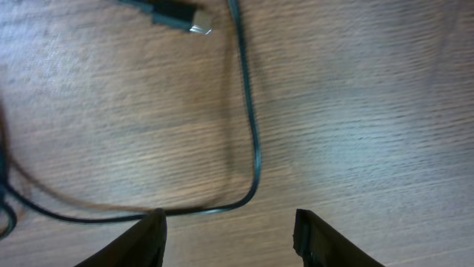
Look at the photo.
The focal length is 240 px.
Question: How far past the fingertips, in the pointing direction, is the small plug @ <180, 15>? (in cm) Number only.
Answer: 3.4

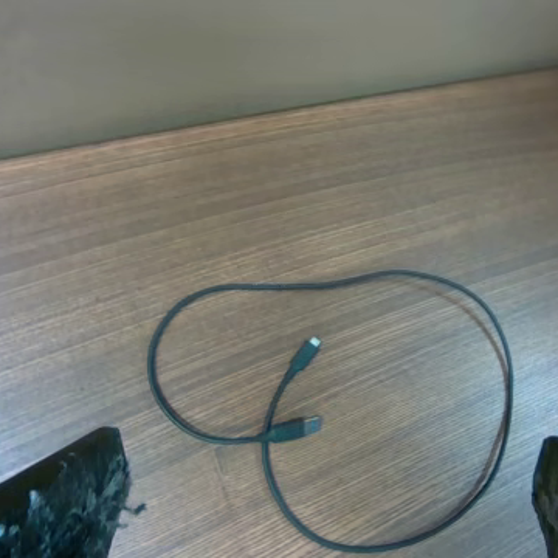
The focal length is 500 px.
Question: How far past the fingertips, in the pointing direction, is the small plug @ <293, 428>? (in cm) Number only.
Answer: 21.8

